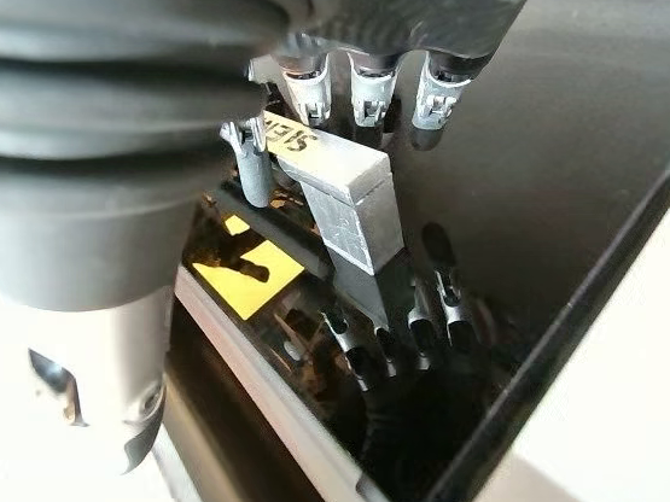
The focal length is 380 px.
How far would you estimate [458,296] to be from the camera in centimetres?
15.7

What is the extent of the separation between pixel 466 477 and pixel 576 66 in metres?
0.217

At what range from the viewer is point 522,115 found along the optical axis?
0.221 metres

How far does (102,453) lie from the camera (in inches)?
3.63

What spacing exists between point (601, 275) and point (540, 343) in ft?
0.097

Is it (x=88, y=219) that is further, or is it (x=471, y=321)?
(x=471, y=321)

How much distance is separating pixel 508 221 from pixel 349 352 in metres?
0.089

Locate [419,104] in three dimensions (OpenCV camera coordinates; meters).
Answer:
(0.032, -0.057, 0.152)

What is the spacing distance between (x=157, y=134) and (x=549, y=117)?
198 mm

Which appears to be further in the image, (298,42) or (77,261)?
(298,42)

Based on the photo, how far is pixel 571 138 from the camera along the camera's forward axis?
17.7 centimetres

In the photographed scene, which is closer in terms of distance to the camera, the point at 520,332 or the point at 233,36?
the point at 233,36

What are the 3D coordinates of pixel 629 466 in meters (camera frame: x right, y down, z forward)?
(0.084, 0.062, 0.110)

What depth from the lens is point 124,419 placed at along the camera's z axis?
0.298 feet

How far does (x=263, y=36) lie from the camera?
0.188ft

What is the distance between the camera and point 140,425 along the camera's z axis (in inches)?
3.73

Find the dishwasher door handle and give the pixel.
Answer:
[348,205]

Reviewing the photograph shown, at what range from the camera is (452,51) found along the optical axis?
0.333 ft
